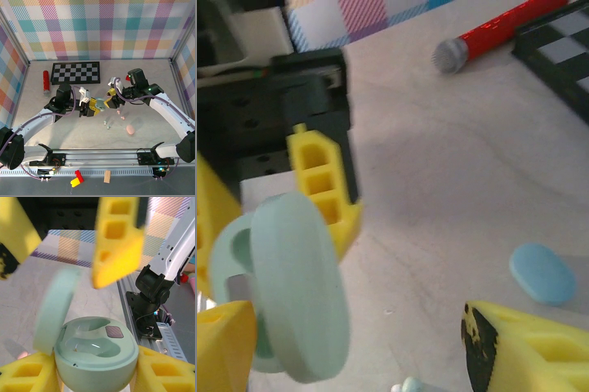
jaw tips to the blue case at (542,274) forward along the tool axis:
16 cm
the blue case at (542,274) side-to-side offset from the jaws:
right: 17 cm
